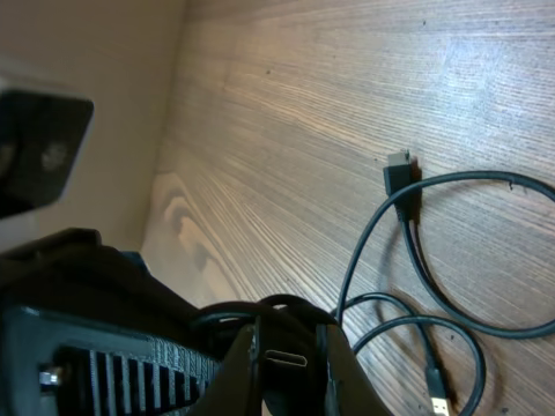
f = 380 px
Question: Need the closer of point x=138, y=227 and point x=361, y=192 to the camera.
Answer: Point x=361, y=192

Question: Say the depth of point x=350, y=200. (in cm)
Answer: 33.3 centimetres

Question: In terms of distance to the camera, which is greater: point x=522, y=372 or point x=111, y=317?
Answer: Point x=522, y=372

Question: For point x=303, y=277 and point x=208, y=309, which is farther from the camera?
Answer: Point x=303, y=277

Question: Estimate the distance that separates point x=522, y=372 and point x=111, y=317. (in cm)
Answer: 22.2 centimetres

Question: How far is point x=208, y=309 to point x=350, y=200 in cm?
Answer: 22.7 centimetres

